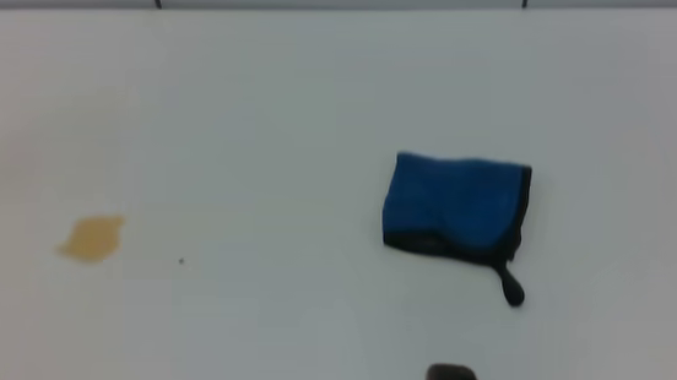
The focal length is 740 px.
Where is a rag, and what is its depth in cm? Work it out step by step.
Pixel: (455, 207)
Edges: (382, 222), (520, 234)
Size in the image = √((520 - 382)² + (234 - 222)²) = 139 px
True size ≈ 11.4 cm
Distance from the camera = focal length × true size / size in the image = 740 × 11.4 / 139 = 60.7 cm
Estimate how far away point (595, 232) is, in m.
0.633
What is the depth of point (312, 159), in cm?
69.9
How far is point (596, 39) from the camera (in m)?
0.776
